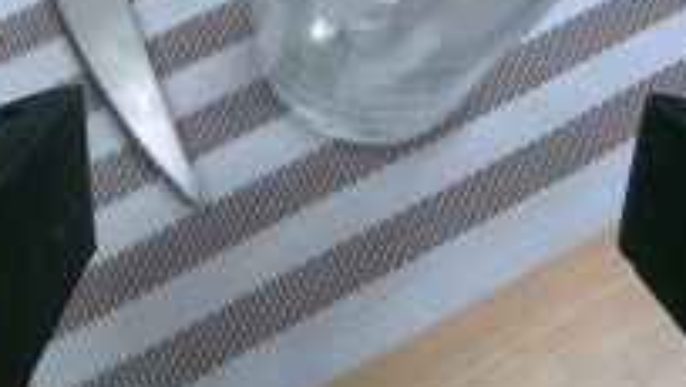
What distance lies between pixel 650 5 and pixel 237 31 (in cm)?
10.8

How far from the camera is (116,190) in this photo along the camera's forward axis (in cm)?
17.4

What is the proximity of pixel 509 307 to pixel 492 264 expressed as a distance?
11 millimetres

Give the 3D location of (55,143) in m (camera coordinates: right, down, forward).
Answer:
(-0.035, -0.006, 0.087)

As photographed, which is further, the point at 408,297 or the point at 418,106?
the point at 408,297

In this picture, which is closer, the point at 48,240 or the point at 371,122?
the point at 48,240

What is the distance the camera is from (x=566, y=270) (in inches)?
7.05

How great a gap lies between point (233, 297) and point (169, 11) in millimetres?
74

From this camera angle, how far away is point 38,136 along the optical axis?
8.3 centimetres

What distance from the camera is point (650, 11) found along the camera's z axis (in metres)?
0.191

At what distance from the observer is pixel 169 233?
173mm

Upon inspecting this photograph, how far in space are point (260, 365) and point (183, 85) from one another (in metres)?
0.069

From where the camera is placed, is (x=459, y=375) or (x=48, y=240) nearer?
(x=48, y=240)

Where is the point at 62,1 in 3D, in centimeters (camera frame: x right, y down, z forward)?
(-7.1, -4.8, 17.6)

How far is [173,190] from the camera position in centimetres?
17.3

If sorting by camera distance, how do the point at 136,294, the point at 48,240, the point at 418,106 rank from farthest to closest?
the point at 136,294, the point at 418,106, the point at 48,240

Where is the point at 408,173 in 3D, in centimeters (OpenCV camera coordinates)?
(1.6, -0.5, 18.0)

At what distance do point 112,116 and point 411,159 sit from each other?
0.074 meters

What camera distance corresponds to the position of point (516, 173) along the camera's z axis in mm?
182

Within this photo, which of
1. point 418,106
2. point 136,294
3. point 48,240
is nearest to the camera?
point 48,240

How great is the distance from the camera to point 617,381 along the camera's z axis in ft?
0.577

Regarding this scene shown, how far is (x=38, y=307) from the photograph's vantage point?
84mm
